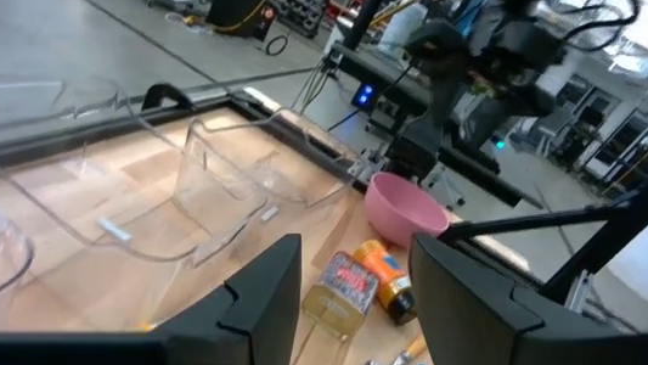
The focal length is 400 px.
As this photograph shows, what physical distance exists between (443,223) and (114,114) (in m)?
0.533

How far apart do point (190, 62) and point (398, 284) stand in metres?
3.246

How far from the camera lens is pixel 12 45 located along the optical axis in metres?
2.298

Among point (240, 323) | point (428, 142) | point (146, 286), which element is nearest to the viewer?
point (240, 323)

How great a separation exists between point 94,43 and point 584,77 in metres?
5.023

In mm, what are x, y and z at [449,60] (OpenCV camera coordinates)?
(138, -135, 433)

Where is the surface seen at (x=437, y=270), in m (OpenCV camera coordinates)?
(0.025, 0.019, 0.086)

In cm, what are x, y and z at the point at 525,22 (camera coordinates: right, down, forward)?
(20.7, -16.4, 40.1)

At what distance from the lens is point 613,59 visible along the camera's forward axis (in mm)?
4409

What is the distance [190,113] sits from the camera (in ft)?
2.217

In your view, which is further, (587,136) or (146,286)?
(587,136)

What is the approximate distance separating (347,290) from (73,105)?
379 millimetres

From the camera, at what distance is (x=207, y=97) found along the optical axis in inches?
29.15

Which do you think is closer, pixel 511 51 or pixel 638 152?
pixel 511 51

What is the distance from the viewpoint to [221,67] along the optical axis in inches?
139.12

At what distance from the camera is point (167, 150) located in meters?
0.571

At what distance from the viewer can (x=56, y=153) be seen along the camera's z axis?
1.489 ft

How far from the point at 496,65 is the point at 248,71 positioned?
3637mm

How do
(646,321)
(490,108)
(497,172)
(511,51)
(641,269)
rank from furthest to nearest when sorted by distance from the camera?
(641,269) > (646,321) > (497,172) > (490,108) > (511,51)

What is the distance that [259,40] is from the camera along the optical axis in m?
4.919

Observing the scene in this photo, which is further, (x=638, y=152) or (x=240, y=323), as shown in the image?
(x=638, y=152)

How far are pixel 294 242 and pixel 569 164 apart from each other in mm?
5698

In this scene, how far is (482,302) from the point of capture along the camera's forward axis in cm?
6.8
